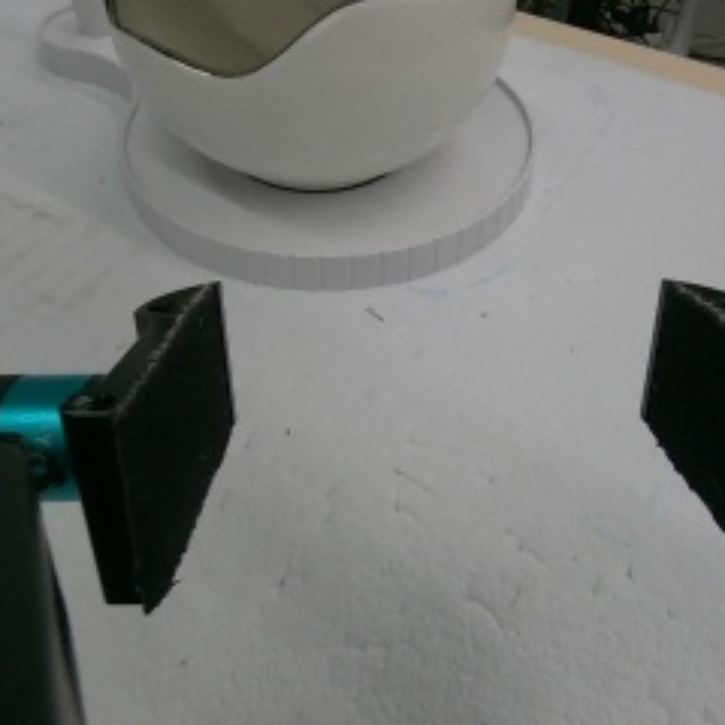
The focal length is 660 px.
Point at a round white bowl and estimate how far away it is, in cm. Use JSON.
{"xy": [318, 119], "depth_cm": 19.0}
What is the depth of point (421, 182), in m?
0.246
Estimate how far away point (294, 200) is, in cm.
23.7
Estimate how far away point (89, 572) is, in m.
0.162
